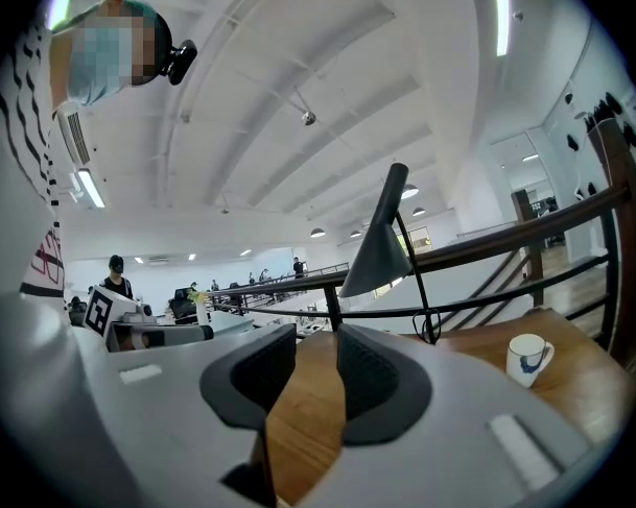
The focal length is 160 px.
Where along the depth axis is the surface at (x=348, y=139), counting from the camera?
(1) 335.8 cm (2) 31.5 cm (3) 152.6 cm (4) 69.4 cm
1
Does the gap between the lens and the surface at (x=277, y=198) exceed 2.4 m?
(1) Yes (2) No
1
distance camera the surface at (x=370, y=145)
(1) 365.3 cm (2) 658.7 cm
1
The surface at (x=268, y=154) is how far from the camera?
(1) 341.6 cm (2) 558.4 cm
1
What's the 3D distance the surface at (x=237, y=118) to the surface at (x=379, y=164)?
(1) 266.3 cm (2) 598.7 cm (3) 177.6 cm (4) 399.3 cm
4
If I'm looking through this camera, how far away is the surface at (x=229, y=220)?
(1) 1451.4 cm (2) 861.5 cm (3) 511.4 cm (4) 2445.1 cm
3
